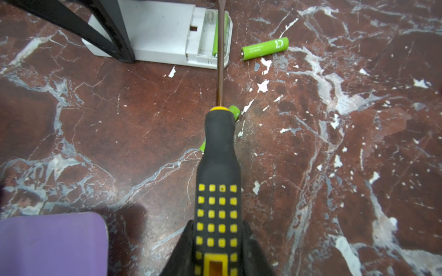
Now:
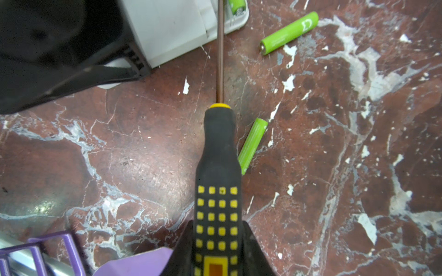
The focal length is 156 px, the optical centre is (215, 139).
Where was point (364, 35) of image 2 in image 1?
[328, 63]
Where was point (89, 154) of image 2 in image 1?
[63, 109]
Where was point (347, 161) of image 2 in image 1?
[318, 167]
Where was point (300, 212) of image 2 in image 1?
[266, 218]
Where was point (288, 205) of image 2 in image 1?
[252, 206]
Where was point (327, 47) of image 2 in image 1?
[297, 66]
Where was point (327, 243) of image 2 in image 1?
[297, 271]
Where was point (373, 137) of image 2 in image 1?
[345, 149]
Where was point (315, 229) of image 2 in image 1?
[283, 245]
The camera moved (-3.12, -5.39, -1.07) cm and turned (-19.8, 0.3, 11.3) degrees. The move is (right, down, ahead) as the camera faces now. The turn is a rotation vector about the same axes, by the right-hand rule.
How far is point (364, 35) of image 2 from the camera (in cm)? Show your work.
Match in image 1: (328, 63)
Lens distortion: small, but non-square pixels can throw off triangulation
Estimated depth ≈ 12.2 cm
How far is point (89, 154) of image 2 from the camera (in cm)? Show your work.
Match in image 1: (63, 109)
Lens distortion: small
With the camera's turn undone = (63, 109) rotated by (19.8, -0.3, -11.3) degrees = (37, 83)
Parallax in y = 83 − 154 = -71 px
Pixels from centre = 83 − 139 = -56 px
Depth = (focal length × move down − pixels from centre × move ahead) ÷ parallax = (156 × (-5.39) − (-56) × (-1.07)) ÷ (-71) = (-840.84 − 59.92) ÷ (-71) = -900.76 ÷ (-71) = 12.7 cm
